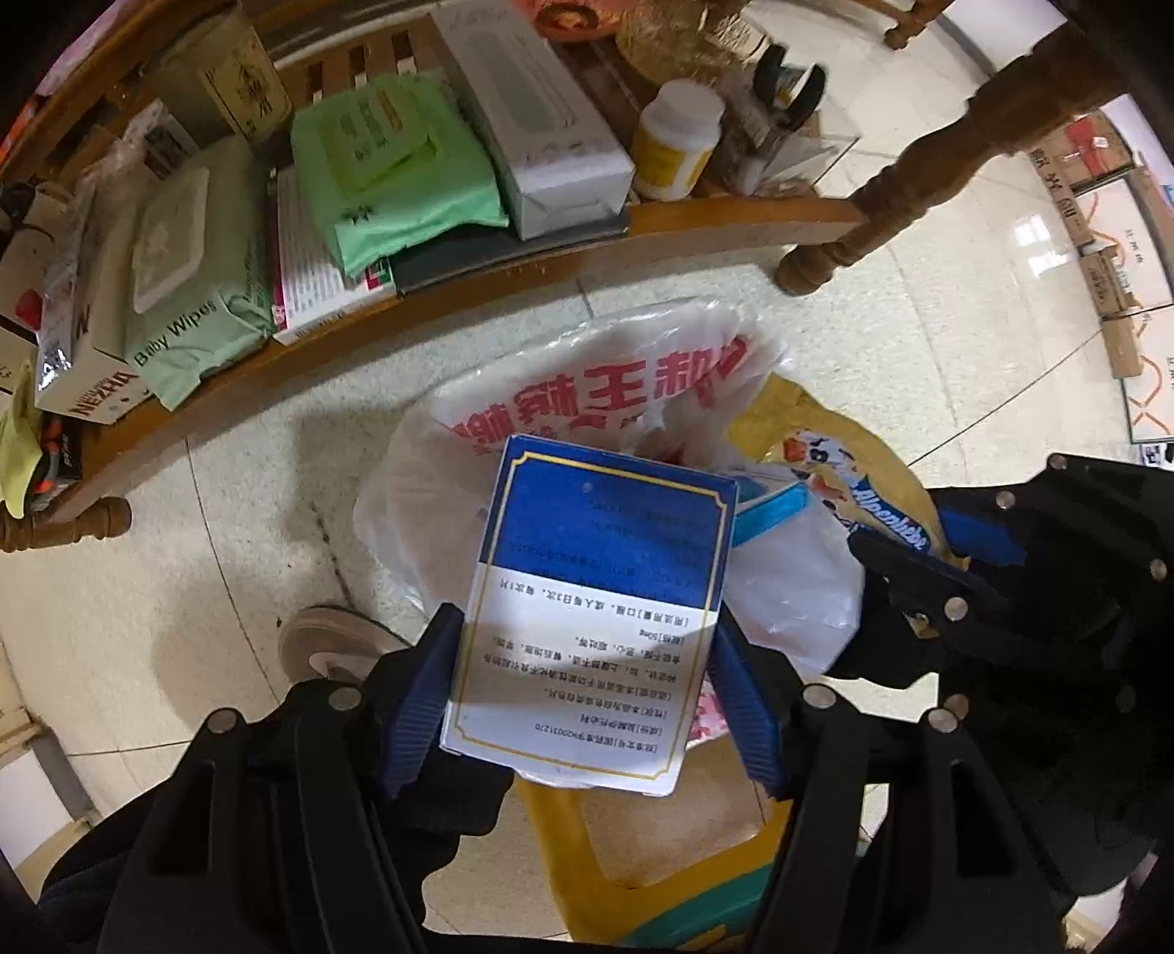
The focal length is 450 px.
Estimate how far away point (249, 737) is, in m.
0.06
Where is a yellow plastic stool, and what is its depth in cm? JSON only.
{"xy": [557, 865], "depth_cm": 28.8}
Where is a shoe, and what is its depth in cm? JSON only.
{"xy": [330, 638], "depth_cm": 35.1}
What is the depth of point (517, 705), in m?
0.10
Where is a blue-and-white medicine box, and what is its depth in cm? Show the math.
Pixel: (594, 587)
Endpoints: (470, 595), (710, 646)
Size in pixels = √((710 - 470)² + (646 - 595)²) = 245 px
Actual size ≈ 5.9 cm
Distance from the camera = focal length × actual size / size in pixels = 450 × 5.9 / 245 = 10.8 cm
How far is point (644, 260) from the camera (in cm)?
29.8
